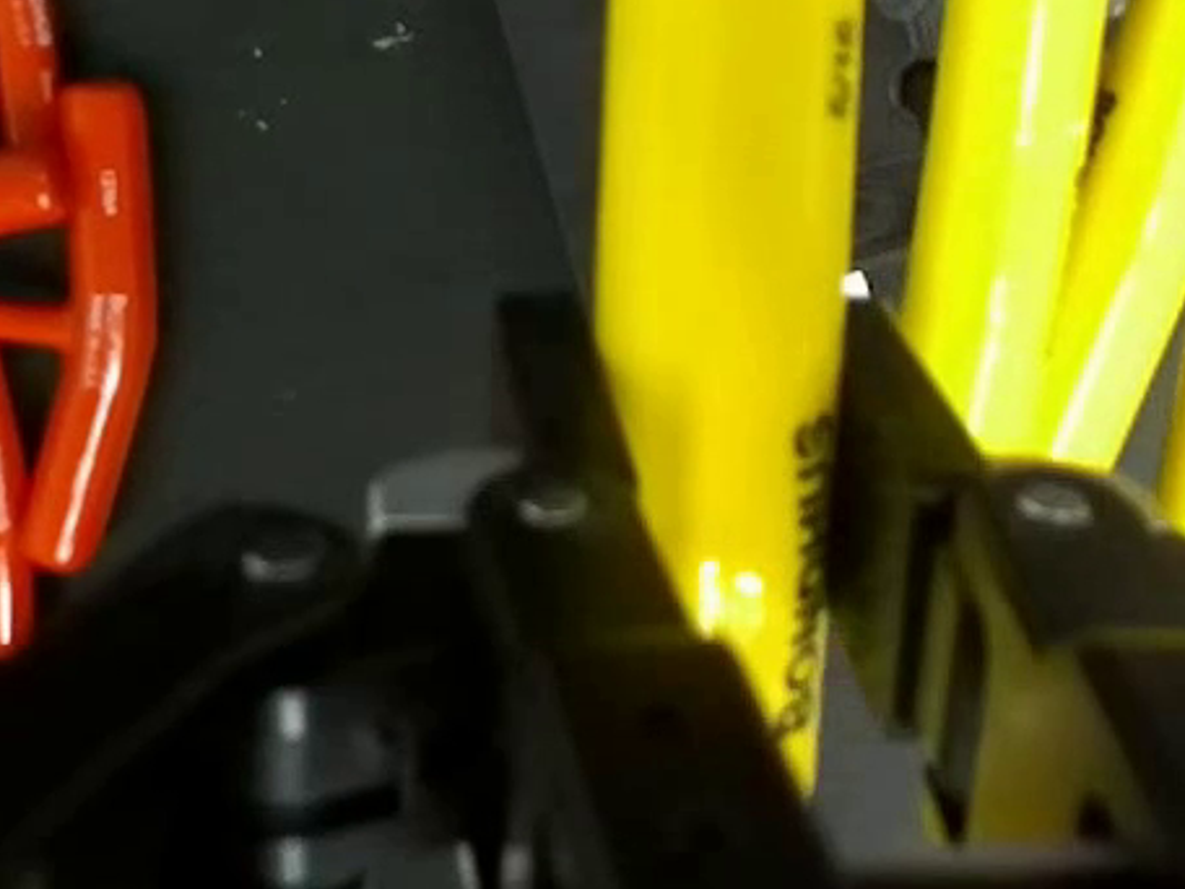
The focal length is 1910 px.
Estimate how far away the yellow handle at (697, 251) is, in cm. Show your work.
Physical size ≈ 1.9 cm
Opposite edges: (600, 247), (846, 259)
Apparent size = √((846 − 600)² + (259 − 247)²) = 246 px
Distance = focal length × physical size / apparent size = 1910 × 1.9 / 246 = 14.8 cm
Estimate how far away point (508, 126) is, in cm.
37.5
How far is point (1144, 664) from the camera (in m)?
0.102
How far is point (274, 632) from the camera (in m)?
0.113
